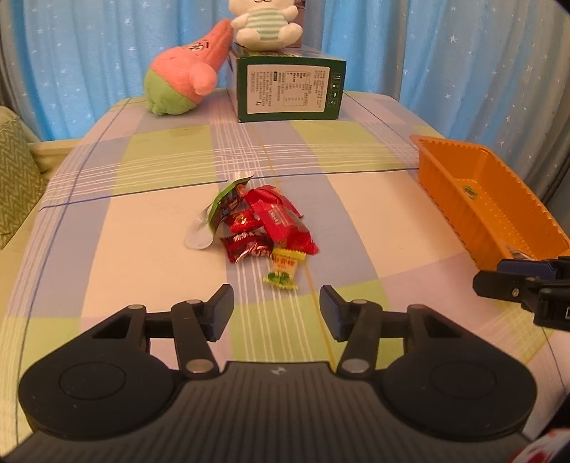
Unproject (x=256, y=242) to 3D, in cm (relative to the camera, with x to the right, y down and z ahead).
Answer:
(-2.1, 1.6, 25.4)

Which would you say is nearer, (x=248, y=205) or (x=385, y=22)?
(x=248, y=205)

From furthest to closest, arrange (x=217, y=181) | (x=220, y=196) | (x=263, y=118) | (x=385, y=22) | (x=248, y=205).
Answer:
(x=385, y=22)
(x=263, y=118)
(x=217, y=181)
(x=248, y=205)
(x=220, y=196)

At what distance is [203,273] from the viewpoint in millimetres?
245

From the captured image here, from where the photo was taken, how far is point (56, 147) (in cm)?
76.6

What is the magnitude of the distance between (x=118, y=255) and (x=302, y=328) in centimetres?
20.2

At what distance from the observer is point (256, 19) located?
0.366m

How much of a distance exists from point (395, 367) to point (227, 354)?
167 millimetres

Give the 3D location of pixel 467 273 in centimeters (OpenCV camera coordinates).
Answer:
(23.0, 5.9, 26.0)

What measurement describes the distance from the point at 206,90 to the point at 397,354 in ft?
1.594

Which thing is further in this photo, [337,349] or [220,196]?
[220,196]

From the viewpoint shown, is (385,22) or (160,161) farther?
(385,22)

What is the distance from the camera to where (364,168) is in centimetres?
39.1

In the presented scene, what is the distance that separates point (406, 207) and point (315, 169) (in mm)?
141

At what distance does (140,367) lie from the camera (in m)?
0.054

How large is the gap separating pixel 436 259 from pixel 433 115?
2.501 feet

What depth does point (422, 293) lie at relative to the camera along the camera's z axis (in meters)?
0.242

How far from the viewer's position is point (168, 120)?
1.532 ft

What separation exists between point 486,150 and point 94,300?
63.9cm

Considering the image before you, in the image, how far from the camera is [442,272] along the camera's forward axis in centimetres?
26.1

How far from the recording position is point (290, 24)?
37.0cm

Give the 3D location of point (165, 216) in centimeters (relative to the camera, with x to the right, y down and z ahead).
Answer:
(-13.1, -1.1, 29.1)

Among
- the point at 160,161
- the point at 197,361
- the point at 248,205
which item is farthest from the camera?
the point at 160,161
